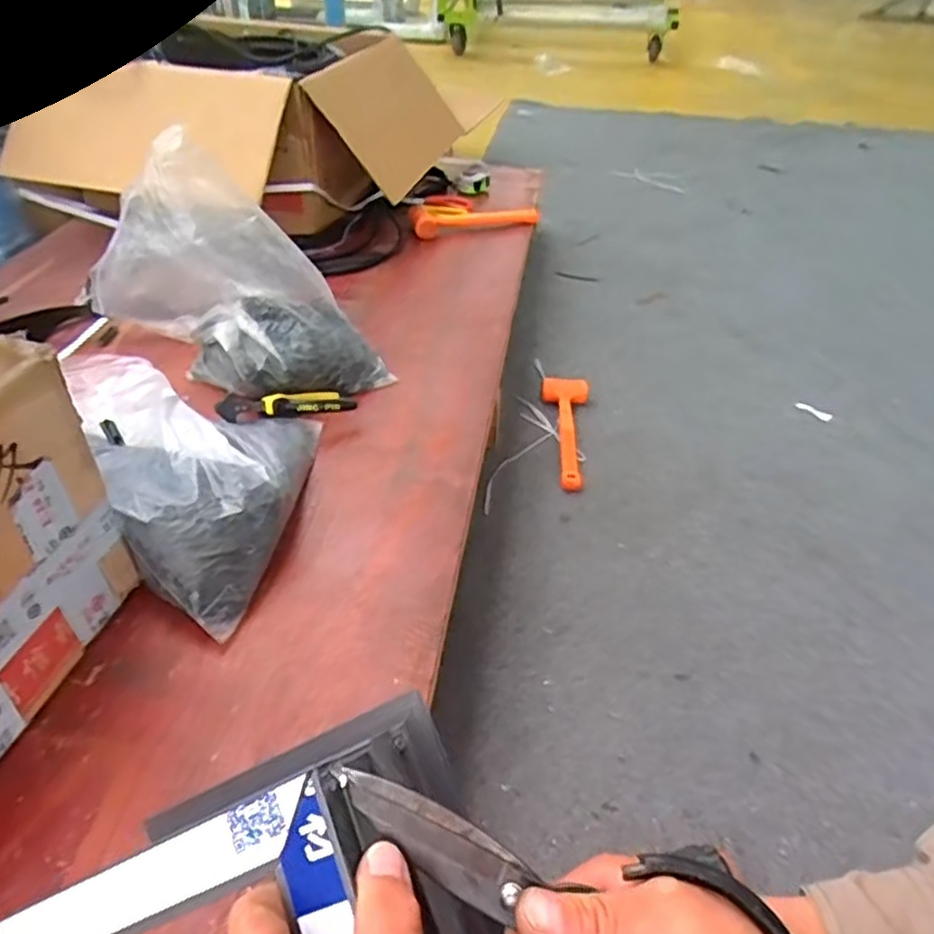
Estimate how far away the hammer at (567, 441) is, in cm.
116.7
